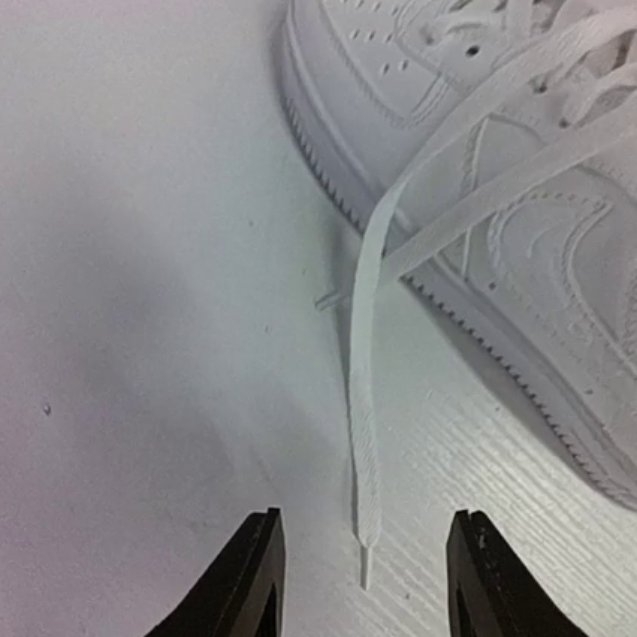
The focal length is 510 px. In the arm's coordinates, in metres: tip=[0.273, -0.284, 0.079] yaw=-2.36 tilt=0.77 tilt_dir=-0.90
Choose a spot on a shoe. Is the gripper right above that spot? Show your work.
Shoe: at (592, 189)
Going straight down, the gripper lands at: (352, 491)
Error right in the picture ≈ 0.051 m
Error up in the picture ≈ 0.074 m
Picture right, in the arm's axes = (cos(yaw), sin(yaw)) = (cos(-2.36), sin(-2.36)) = (-0.710, -0.704)
Picture up, in the arm's axes = (-sin(yaw), cos(yaw)) = (0.704, -0.710)
Move = error right × picture right + error up × picture up = 0.051 × (-0.710, -0.704) + 0.074 × (0.704, -0.710) = (0.016, -0.088) m
Goal = tip + move = (0.273, -0.284) + (0.016, -0.088) = (0.289, -0.372) m
Length of the move = √(0.016² + (-0.088)²) = 0.089 m
Lined up (within 0.02 m)? 0.089 ≥ 0.02, so no
